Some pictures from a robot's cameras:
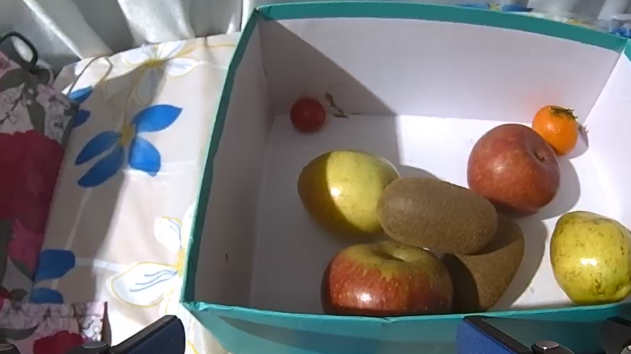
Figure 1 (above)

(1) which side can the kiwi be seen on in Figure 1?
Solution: Right.
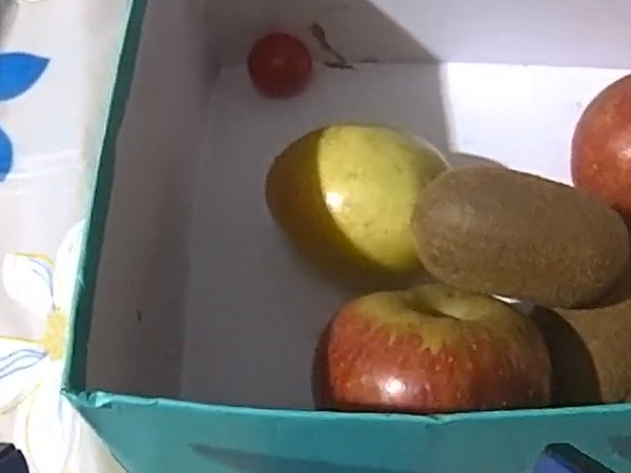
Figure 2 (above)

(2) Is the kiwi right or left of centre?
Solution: Right.
